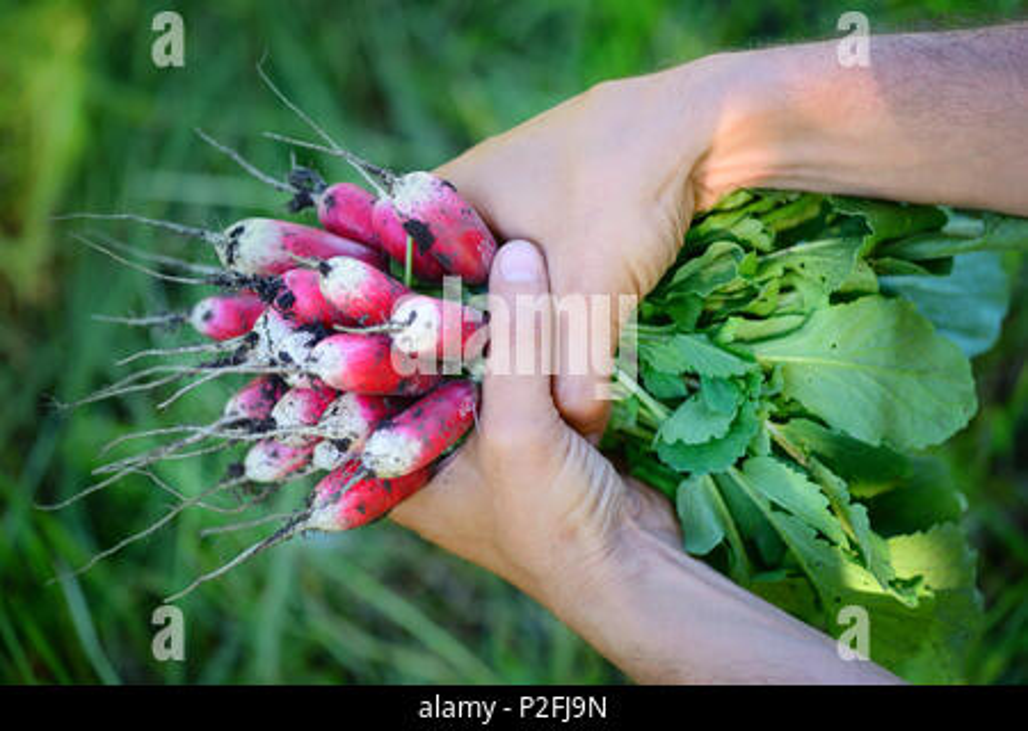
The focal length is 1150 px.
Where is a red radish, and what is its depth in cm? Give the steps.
Position in the image: (261, 243)
Opposite edges: (62, 218), (384, 261)
Apparent span = √((384 - 62)² + (261 - 218)²) = 325 px
True span ≈ 13.1 cm
Distance = focal length · true span / apparent span = 1150 · 13.1 / 325 = 46.4 cm
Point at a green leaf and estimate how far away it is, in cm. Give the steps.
Position in the image: (876, 373)
Opposite edges: (755, 343), (974, 403)
Apparent span = √((974 - 755)² + (403 - 343)²) = 227 px
True span ≈ 9.3 cm
Distance = focal length · true span / apparent span = 1150 · 9.3 / 227 = 47.1 cm
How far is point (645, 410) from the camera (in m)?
0.482
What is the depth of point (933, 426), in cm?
46.1
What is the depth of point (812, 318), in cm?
47.0
